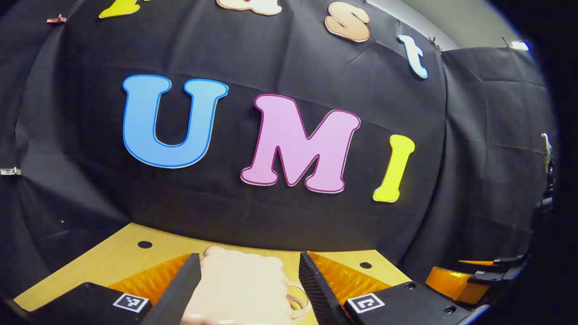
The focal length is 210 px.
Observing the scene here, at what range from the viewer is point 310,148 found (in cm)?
62.4

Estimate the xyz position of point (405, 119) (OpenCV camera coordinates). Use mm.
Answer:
(453, -180, 687)

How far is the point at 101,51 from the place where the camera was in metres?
0.41

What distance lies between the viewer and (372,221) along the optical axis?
77.0cm

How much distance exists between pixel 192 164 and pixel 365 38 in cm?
79.4

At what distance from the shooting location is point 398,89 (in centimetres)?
65.3

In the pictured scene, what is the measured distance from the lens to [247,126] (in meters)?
0.58

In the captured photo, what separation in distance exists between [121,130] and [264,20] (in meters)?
0.64

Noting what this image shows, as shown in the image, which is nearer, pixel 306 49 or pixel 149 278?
pixel 149 278

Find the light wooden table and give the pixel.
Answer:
(136,253)

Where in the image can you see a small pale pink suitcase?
(239, 305)

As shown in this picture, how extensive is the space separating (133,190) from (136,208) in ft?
0.27

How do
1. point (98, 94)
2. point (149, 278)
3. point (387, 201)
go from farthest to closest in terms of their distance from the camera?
point (387, 201), point (98, 94), point (149, 278)

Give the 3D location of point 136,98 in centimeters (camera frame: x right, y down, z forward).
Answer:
(-47.1, -23.7, 48.8)

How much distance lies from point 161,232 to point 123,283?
69.4 centimetres

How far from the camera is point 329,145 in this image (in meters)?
0.63

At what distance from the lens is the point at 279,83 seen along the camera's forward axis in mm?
572

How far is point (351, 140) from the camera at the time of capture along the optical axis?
0.67m

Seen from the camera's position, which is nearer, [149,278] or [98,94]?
[149,278]
